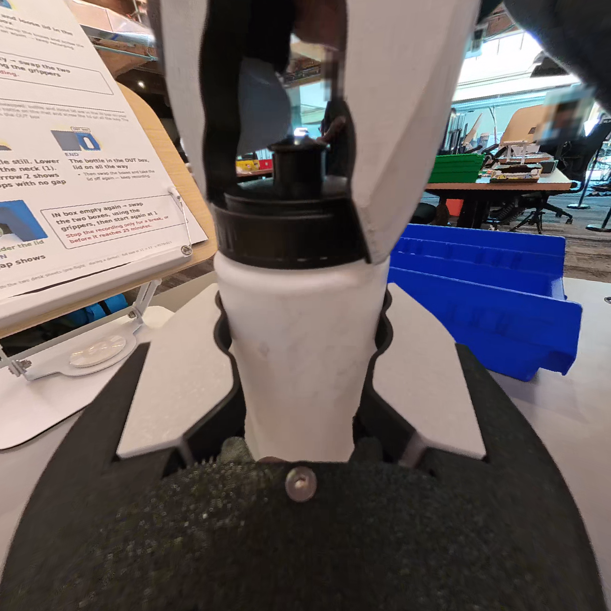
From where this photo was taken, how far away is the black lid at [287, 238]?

7.5 centimetres

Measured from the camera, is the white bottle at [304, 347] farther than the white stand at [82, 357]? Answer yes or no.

no

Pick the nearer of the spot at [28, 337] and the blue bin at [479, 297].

the blue bin at [479, 297]

